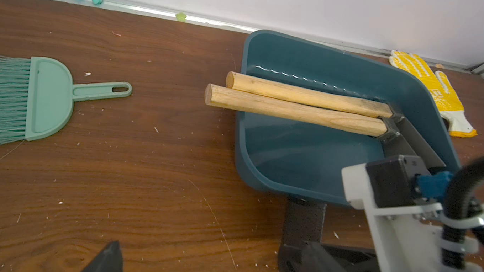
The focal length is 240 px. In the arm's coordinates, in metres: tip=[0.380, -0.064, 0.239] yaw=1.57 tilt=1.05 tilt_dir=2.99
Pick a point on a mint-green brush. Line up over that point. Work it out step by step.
Mint-green brush: at (23, 98)
Spot straight below the gripper: (161, 264)
Error right in the picture ≈ -0.199 m
Error up in the picture ≈ 0.175 m
Picture right, in the arm's axes = (cos(yaw), sin(yaw)) = (cos(1.57), sin(1.57)) = (0.001, 1.000)
Picture up, in the arm's axes = (-sin(yaw), cos(yaw)) = (-1.000, 0.001)
Move = error right × picture right + error up × picture up = -0.199 × (0.001, 1.000) + 0.175 × (-1.000, 0.001) = (-0.175, -0.199) m
Target = tip + move = (0.380, -0.064) + (-0.175, -0.199) = (0.205, -0.263) m
Length of the move = √((-0.175)² + (-0.199)²) = 0.265 m
Already lined up (within 0.02 m)? 0.265 ≥ 0.02, so no
